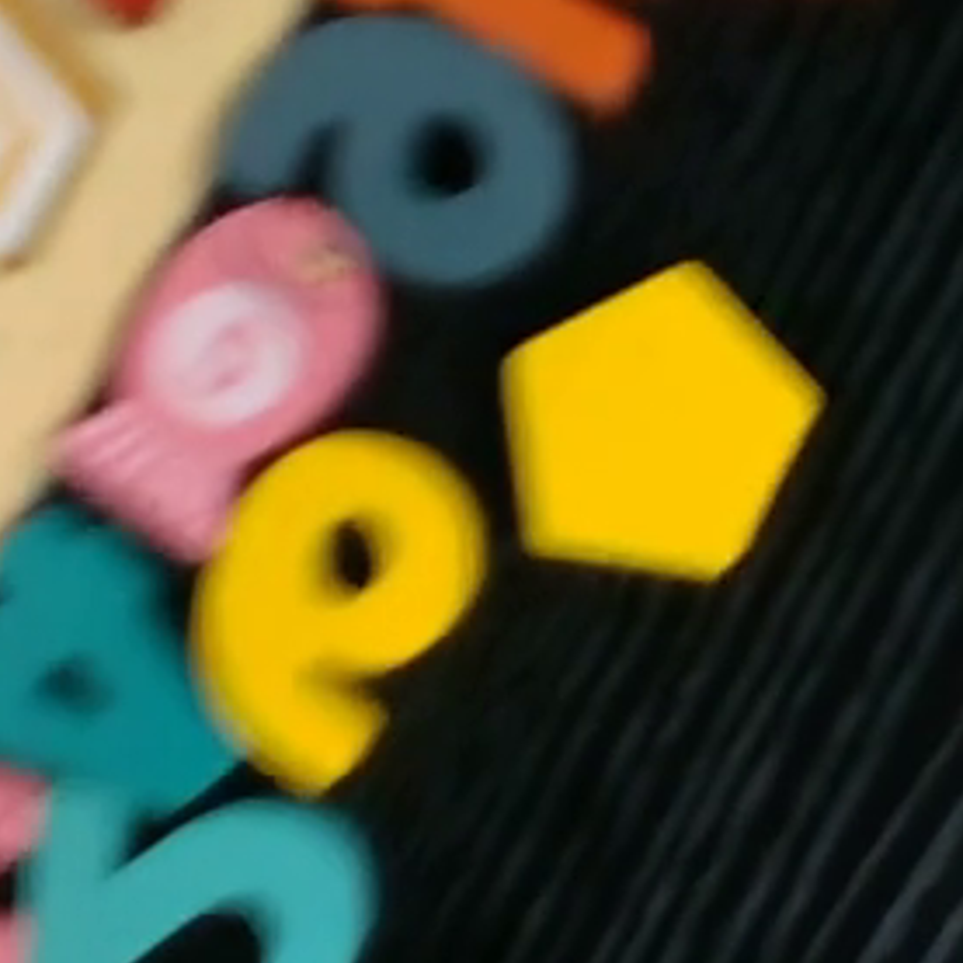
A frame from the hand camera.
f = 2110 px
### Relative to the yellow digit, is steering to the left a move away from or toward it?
toward

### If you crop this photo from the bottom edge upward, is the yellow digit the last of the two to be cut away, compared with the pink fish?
no

